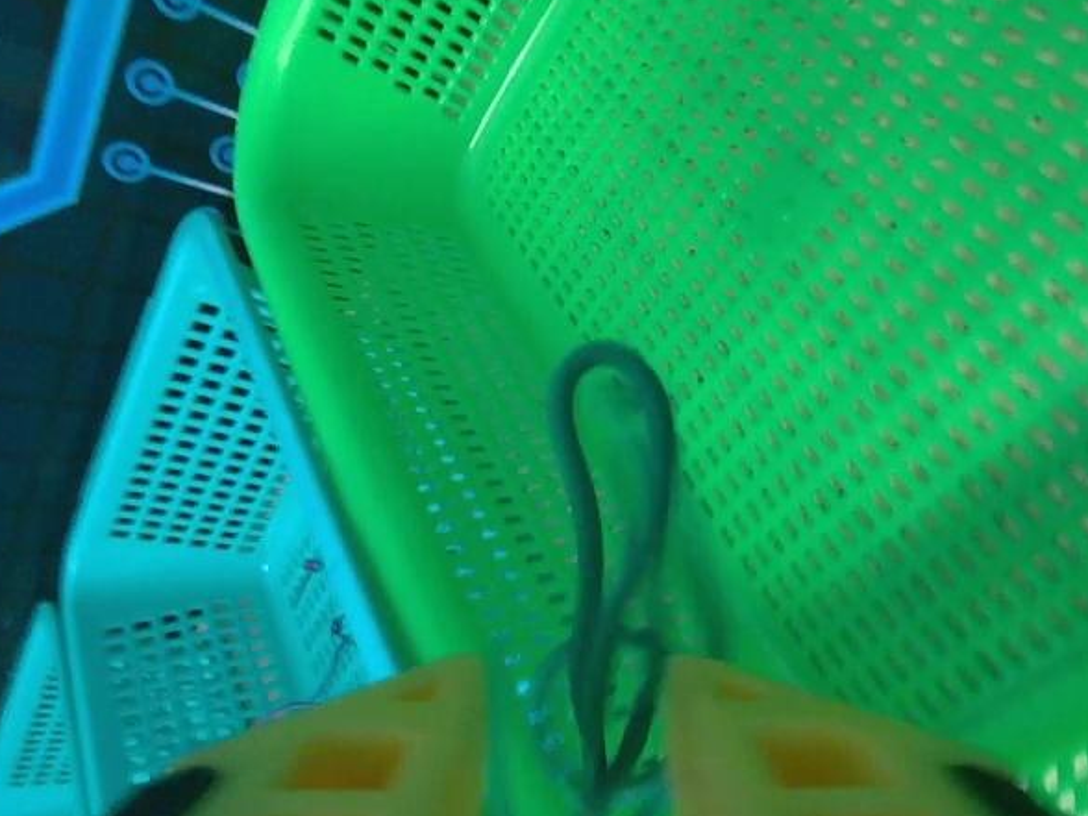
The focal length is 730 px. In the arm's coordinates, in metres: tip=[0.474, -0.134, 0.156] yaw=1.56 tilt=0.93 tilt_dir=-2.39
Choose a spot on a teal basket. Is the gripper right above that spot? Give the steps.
Teal basket: at (208, 572)
Where the gripper would land: (928, 608)
Error right in the image ≈ -0.388 m
Error up in the image ≈ 0.001 m
Image right, in the arm's axes = (cos(yaw), sin(yaw)) = (cos(1.56), sin(1.56)) = (0.011, 1.000)
Image up, in the arm's axes = (-sin(yaw), cos(yaw)) = (-1.000, 0.011)
Move = error right × image right + error up × image up = -0.388 × (0.011, 1.000) + 0.001 × (-1.000, 0.011) = (-0.005, -0.388) m
Goal = tip + move = (0.474, -0.134) + (-0.005, -0.388) = (0.469, -0.522) m
Length of the move = √((-0.005)² + (-0.388)²) = 0.388 m
Lined up (within 0.02 m)? 0.388 ≥ 0.02, so no
